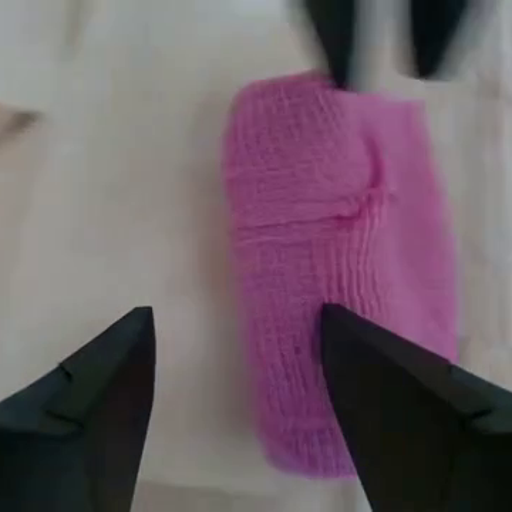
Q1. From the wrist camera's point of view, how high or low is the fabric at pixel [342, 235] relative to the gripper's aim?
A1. up: 1.8 centimeters

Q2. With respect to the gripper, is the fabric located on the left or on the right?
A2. right

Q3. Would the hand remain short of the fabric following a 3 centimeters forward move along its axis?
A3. no

